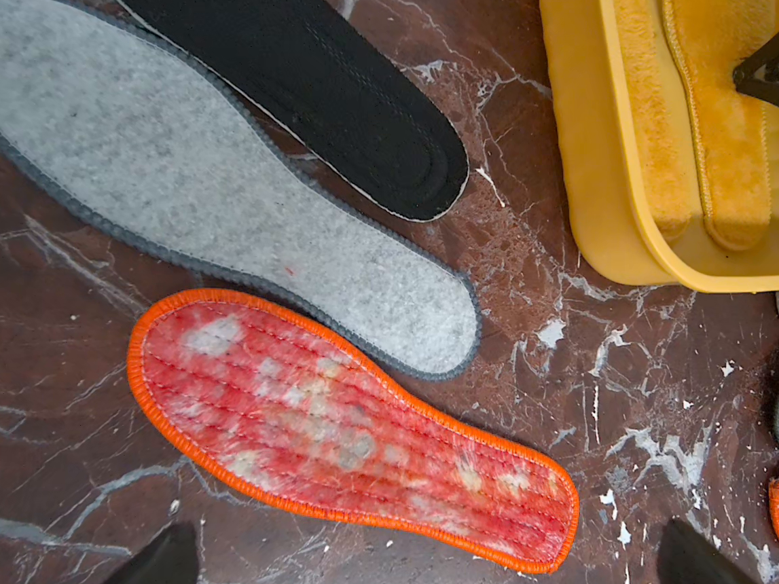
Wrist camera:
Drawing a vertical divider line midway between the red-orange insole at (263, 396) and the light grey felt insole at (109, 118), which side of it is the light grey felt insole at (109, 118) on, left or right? Left
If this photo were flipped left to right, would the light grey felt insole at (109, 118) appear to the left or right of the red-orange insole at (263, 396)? Right
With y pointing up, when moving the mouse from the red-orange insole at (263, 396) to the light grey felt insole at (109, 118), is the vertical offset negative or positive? Positive
